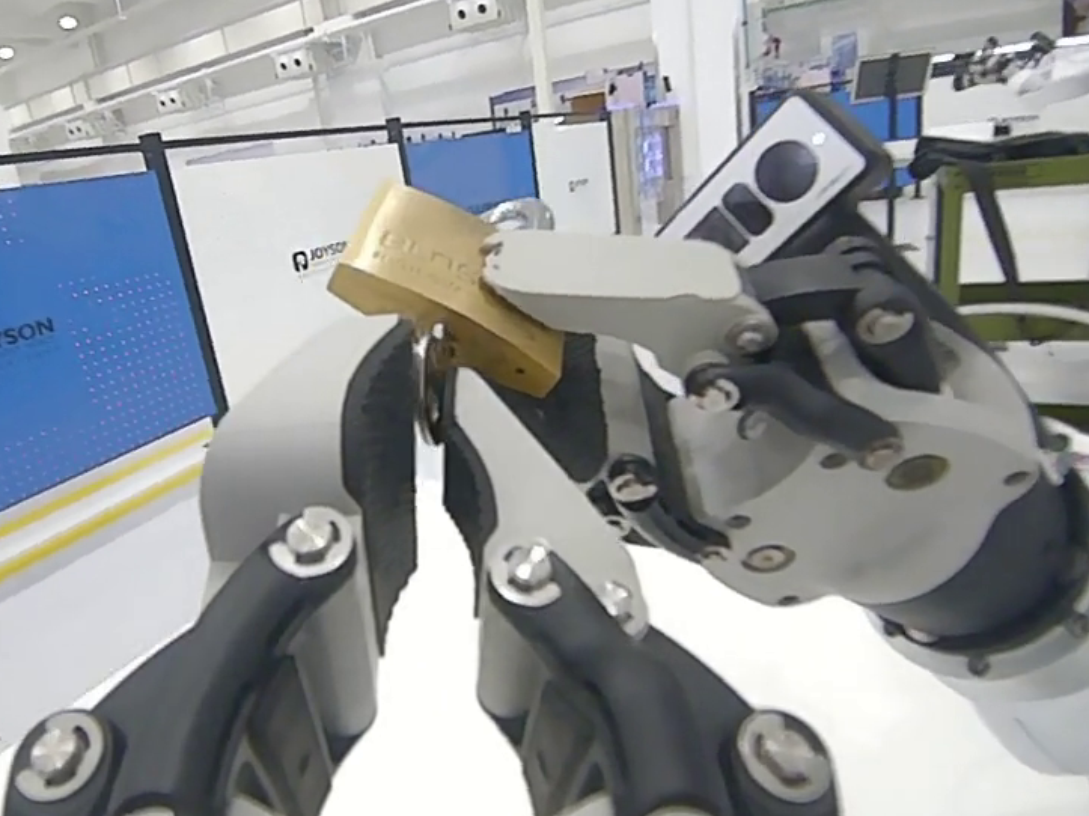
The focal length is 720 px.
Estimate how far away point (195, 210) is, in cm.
260.5
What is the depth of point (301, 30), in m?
7.123
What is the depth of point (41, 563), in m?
1.962
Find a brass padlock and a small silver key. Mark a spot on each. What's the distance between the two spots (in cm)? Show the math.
Brass padlock: pixel (420, 271), depth ~ 13.0 cm
Small silver key: pixel (439, 359), depth ~ 13.3 cm
Difference across the image ~ 1.6 cm
Depth difference = 13.3 - 13.0 = 0.3 cm
Distance = sqrt(difference across the image**2 + depth difference**2) = sqrt(1.6**2 + 0.3**2) = 1.6 cm
